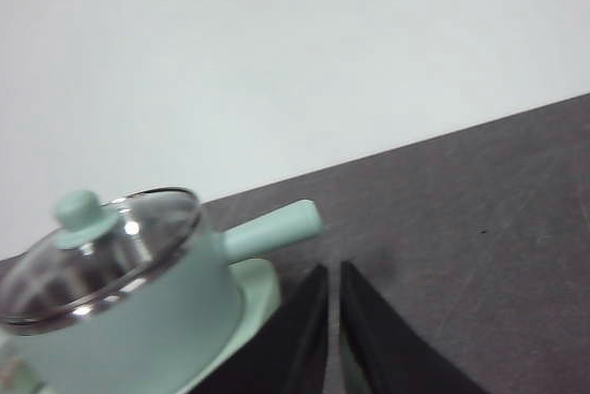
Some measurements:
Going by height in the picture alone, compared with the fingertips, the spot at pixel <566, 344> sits lower.
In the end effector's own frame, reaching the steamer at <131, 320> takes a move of 0.128 m to the left, 0.133 m down and 0.149 m forward.
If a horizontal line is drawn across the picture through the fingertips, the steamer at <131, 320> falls below it.
